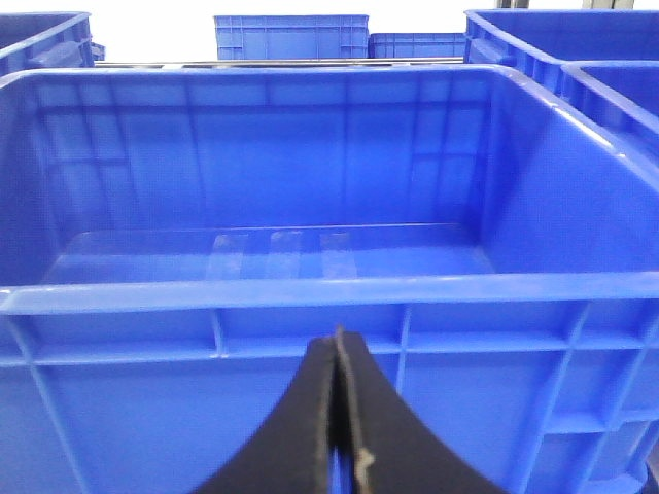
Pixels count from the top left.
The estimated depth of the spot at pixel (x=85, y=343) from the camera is 7.0 inches.
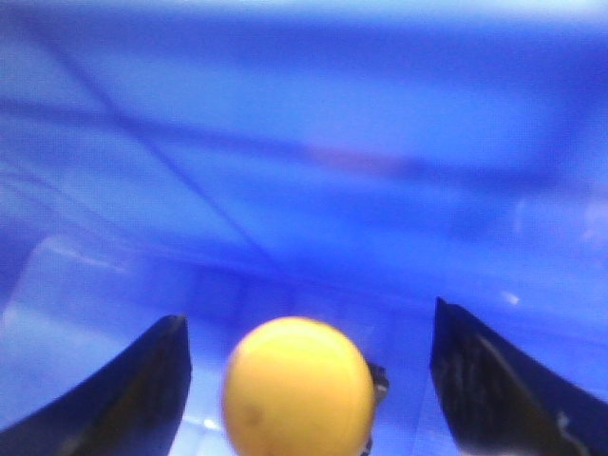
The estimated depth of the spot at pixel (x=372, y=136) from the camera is 2.9 inches.
